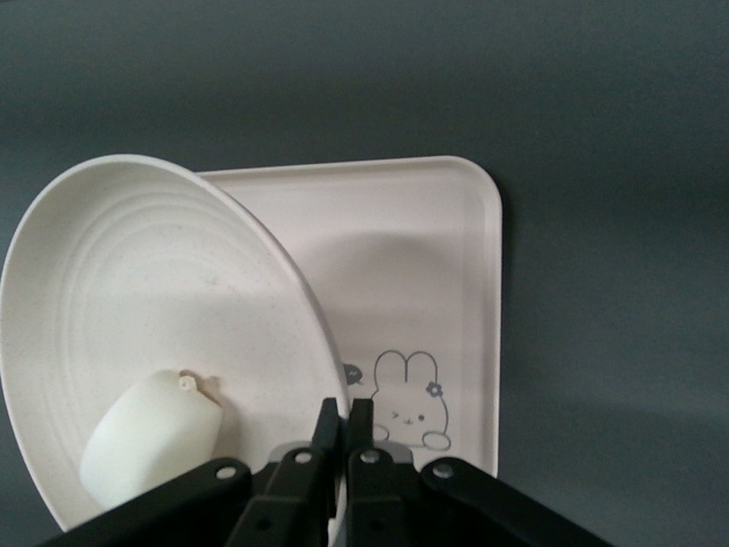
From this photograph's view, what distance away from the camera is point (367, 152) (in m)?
0.294

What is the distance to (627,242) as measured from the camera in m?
0.251

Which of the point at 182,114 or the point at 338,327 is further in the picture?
the point at 182,114

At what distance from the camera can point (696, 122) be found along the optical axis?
9.42 inches

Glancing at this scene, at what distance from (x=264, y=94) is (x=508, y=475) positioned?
0.305 metres

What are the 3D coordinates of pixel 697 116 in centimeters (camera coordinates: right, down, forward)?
(18.1, -8.7, 23.9)

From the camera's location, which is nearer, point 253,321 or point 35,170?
point 253,321

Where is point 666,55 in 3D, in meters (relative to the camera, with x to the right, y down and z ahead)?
(0.166, -0.122, 0.242)

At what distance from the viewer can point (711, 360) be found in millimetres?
240

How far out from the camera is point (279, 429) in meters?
0.181

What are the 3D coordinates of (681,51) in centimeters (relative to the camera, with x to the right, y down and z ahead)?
(17.3, -12.3, 24.0)

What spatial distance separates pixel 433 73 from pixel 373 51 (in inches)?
1.75

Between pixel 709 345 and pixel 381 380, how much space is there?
0.189 meters

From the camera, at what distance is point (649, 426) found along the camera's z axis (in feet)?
0.818

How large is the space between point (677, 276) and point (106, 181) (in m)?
0.288

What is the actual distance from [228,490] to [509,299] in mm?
206

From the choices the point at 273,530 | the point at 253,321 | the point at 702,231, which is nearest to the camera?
the point at 273,530

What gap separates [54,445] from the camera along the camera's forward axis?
0.202 m

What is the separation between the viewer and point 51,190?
0.565 ft

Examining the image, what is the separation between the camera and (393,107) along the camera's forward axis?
28.8 centimetres

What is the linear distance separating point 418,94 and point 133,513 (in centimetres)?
26.6

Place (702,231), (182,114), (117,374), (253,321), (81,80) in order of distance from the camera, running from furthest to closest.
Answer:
(81,80) > (182,114) > (702,231) > (117,374) > (253,321)

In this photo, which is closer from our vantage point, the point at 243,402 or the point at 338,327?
the point at 243,402
